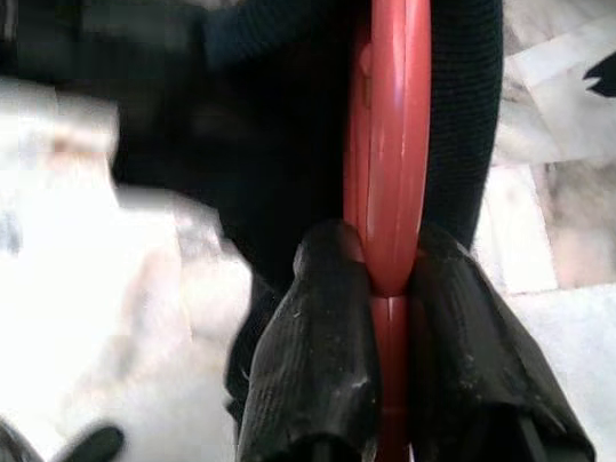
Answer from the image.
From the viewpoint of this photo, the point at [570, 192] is one thousand seventy-nine millimetres away.
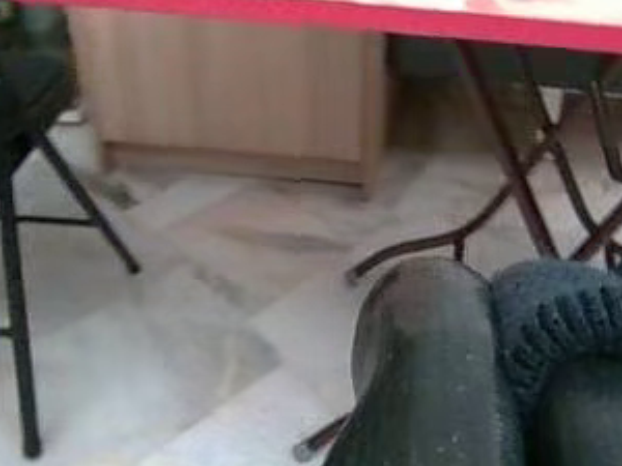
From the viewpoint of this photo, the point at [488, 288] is eighty-three millimetres away.
